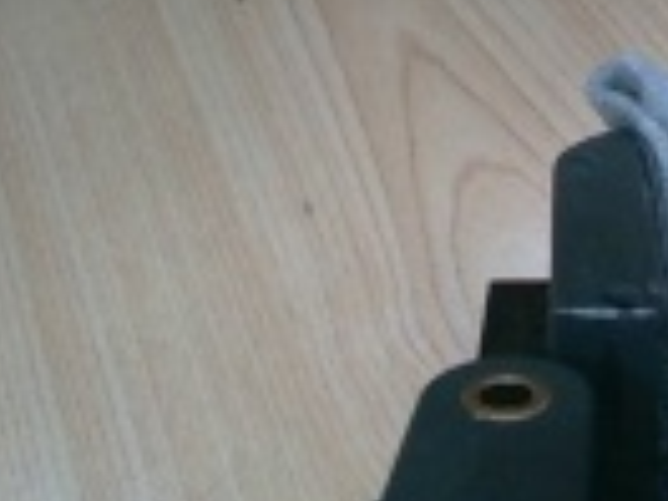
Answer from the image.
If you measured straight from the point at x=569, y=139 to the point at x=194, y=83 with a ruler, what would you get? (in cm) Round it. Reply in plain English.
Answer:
A string stretched from the point at x=569, y=139 to the point at x=194, y=83 would measure 7 cm.
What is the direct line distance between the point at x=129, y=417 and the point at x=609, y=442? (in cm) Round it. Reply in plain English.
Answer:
Measured in 3D, the distance from the point at x=129, y=417 to the point at x=609, y=442 is 12 cm.
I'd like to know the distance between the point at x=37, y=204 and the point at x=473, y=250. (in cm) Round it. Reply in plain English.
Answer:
Between the point at x=37, y=204 and the point at x=473, y=250, the distance is 8 cm.
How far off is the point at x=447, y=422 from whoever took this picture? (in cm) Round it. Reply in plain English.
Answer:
The point at x=447, y=422 lies at roughly 7 cm from the camera.
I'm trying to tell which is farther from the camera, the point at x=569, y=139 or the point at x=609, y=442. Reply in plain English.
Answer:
Comparing the point at x=569, y=139 with the point at x=609, y=442, the object at greater depth is the point at x=569, y=139.
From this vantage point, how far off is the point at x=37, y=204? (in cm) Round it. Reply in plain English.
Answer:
In camera coordinates, the point at x=37, y=204 has a depth of 21 cm.
